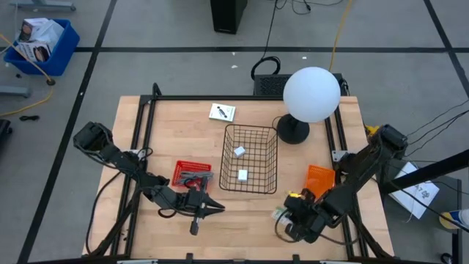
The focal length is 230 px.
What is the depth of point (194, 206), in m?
0.688
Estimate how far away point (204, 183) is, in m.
0.768
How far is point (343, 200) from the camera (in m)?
0.631
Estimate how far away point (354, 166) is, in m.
0.873
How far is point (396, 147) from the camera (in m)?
0.658
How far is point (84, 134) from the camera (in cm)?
66.8
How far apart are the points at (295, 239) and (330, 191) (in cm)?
19.5
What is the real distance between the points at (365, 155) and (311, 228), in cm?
33.8
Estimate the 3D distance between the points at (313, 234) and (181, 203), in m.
0.396
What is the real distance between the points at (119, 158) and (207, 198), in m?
0.291
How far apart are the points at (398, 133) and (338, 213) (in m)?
0.283
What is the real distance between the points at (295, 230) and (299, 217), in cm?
4.4
